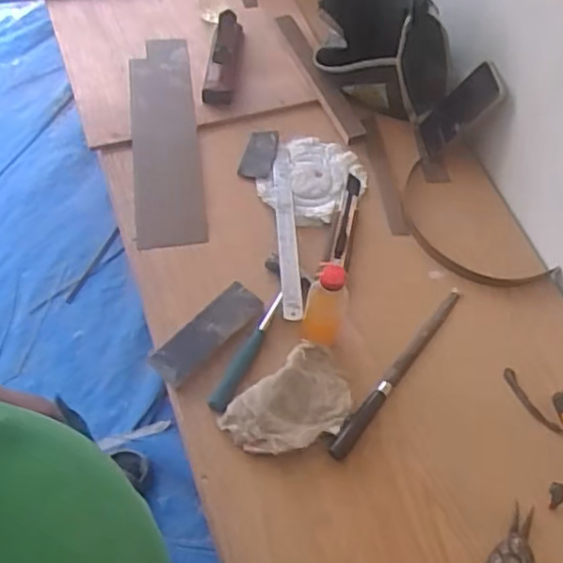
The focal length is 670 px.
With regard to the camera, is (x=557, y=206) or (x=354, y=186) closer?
(x=557, y=206)

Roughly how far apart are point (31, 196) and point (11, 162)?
0.518ft

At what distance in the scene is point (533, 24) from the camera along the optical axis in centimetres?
96.0

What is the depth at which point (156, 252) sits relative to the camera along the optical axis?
40.14 inches

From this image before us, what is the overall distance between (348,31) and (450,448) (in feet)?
2.261

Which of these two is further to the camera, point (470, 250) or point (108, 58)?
point (108, 58)

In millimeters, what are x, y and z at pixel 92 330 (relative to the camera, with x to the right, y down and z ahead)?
(-463, 121, 1639)

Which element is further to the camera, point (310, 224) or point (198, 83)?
point (198, 83)

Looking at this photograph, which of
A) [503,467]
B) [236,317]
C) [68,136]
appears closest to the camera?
[503,467]

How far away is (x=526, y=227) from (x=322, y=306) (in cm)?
40.2

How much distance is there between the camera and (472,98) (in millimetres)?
1129

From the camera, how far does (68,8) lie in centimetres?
127.7

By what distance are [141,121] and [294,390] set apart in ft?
1.890

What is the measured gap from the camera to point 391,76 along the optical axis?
1.134m

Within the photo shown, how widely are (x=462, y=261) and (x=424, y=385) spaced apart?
0.828 ft

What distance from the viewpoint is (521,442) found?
88.6 cm

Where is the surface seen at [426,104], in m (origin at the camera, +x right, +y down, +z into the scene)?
(0.255, -0.310, 1.182)

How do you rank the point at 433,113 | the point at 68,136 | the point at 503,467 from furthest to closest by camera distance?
the point at 68,136 > the point at 433,113 > the point at 503,467

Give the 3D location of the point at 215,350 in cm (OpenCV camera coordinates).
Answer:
(-9.2, 9.6, 92.2)

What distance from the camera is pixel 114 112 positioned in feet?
3.714

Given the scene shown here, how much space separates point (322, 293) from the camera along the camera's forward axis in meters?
0.860

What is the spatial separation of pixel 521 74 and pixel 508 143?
0.111m

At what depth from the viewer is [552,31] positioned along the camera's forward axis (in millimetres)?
926
